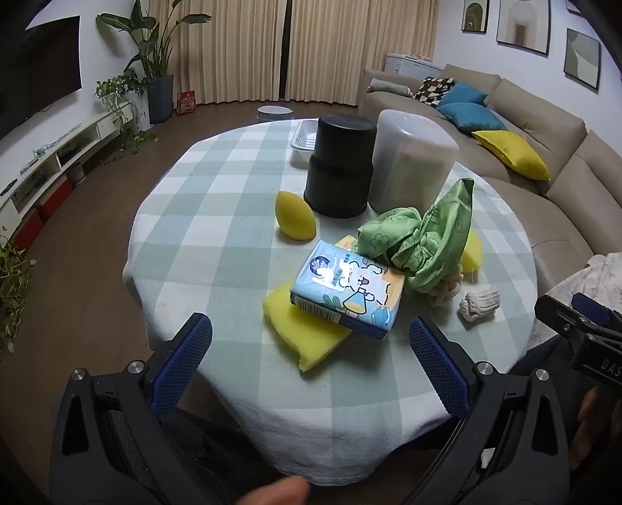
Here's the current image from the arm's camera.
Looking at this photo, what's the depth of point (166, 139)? Looks like 1.59 m.
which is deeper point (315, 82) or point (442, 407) Probably point (315, 82).
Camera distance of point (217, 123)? 1.84 m.
